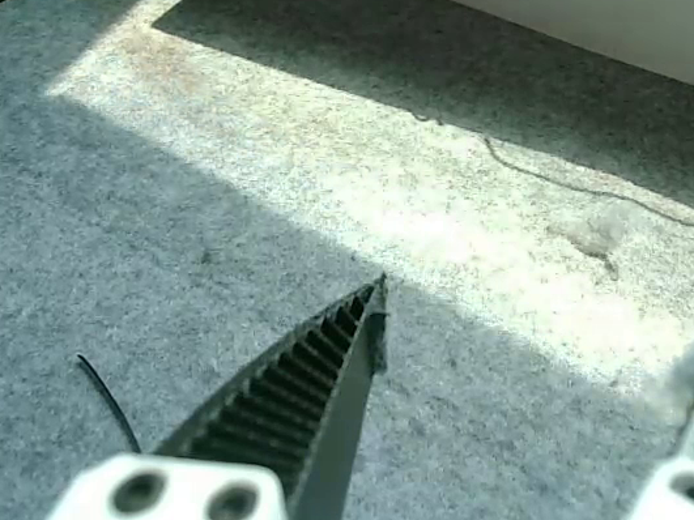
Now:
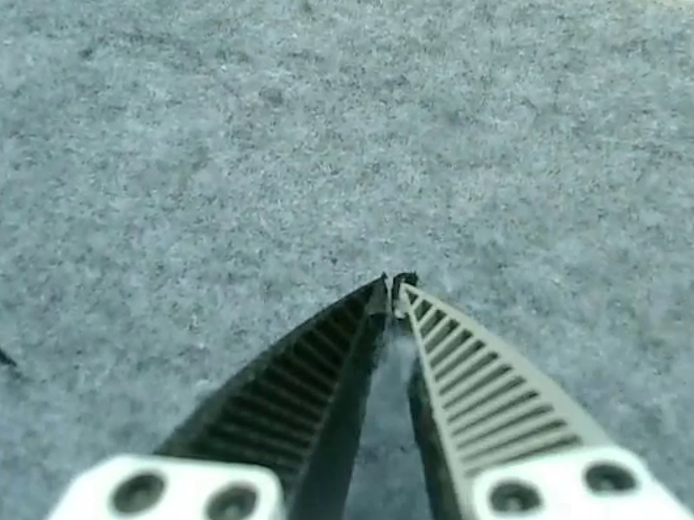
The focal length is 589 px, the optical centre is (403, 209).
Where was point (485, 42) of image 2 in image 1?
[574, 430]
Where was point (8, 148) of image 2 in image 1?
hidden
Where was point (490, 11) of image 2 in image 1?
[581, 406]
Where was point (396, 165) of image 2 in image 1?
[496, 514]
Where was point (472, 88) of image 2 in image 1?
[560, 466]
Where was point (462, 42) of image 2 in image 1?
[557, 425]
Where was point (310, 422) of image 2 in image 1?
on the gripper
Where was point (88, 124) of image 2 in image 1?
hidden
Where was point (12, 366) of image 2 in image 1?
out of view
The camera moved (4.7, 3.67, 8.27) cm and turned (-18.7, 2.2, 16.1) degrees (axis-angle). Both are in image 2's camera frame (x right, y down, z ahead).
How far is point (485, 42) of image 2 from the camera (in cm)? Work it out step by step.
Match in image 1: (574, 430)
Lens distortion: small
Corrected for the turn = (574, 430) rotated by (18.7, -2.2, -16.1) degrees = (567, 181)
Parallax in y = 181 - 42 = 139 px
Pixels from centre = 181 - 209 = -28 px
Depth = (focal length * move down - pixels from centre * move ahead) / parallax = (589 * 3.67 - (-28) * 8.27) / 139 = (2161.63 - (-231.56)) / 139 = 2393.19 / 139 = 17.2 cm
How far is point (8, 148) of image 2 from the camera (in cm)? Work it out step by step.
Match in image 1: hidden, so can't triangulate
Estimated depth ~ 17.0 cm
